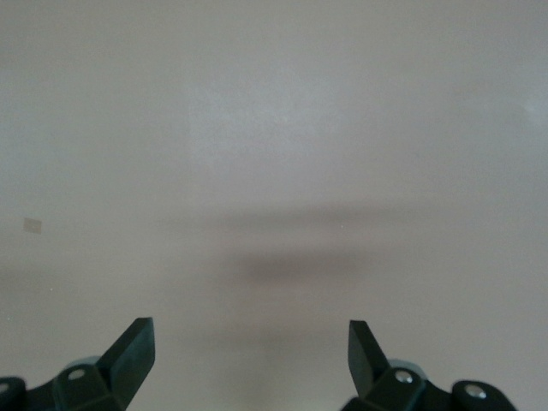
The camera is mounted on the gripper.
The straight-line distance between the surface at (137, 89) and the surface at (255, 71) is 7.6 inches.
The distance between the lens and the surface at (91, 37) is 20.6 inches.
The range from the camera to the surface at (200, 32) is 20.5 inches.
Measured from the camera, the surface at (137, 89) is 21.0 inches away.
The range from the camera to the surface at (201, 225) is 22.1 inches.
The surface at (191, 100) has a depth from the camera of 21.1 inches.
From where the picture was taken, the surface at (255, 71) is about 20.8 inches away.
